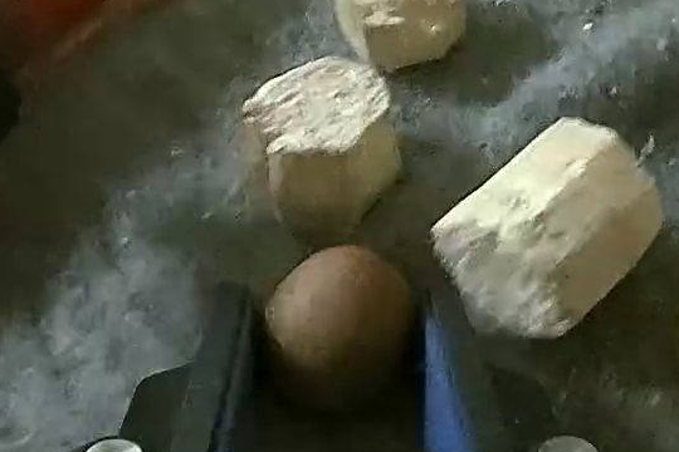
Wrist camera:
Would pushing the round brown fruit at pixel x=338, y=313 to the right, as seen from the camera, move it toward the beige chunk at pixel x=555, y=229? yes
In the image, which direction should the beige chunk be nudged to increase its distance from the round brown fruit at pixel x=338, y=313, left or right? right
